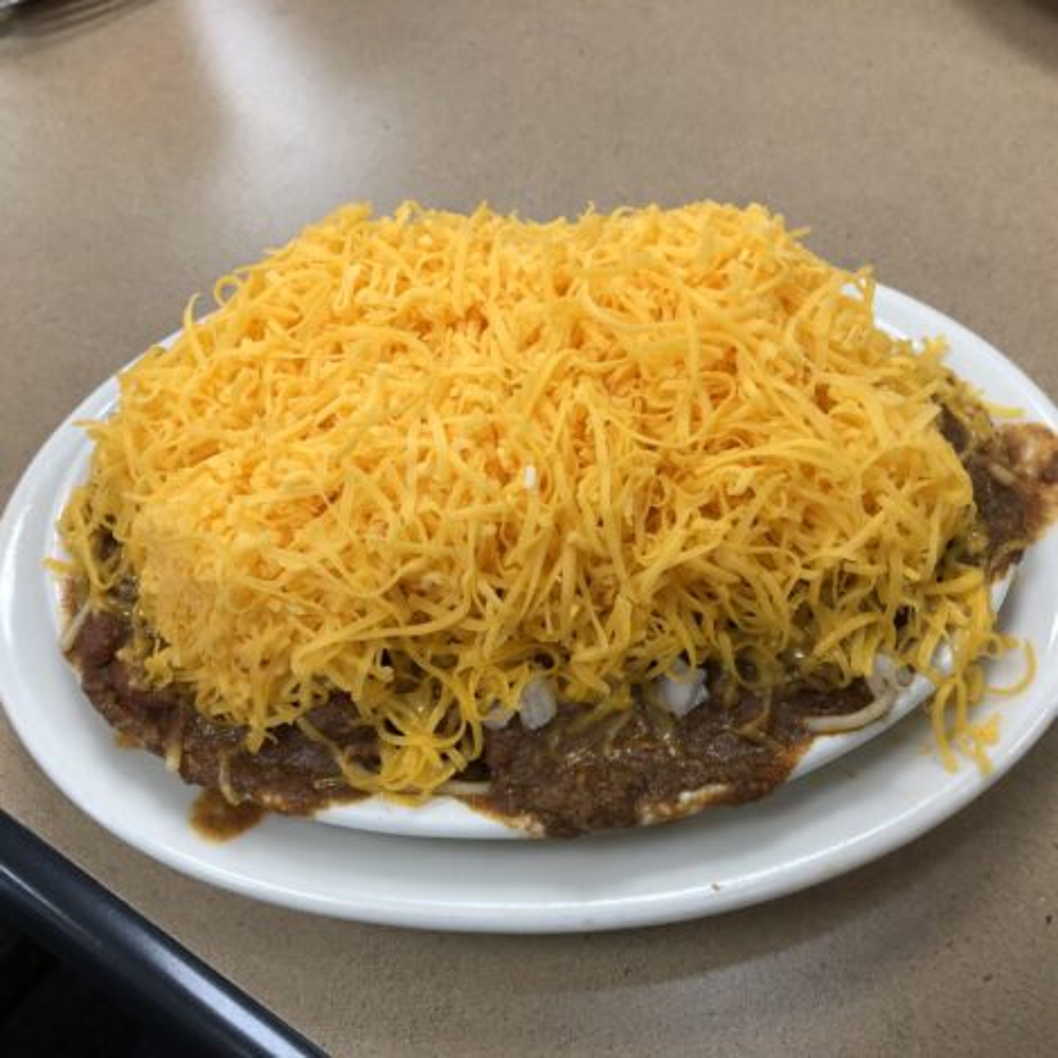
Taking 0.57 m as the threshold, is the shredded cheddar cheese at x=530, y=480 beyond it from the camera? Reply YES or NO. NO
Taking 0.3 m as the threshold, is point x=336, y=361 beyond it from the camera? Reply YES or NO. YES
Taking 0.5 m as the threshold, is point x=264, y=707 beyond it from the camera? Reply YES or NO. NO
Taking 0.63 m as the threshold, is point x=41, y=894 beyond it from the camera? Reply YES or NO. NO
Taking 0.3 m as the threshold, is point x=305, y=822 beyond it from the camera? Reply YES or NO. YES
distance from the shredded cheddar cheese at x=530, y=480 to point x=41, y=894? Approximately 0.133 m.
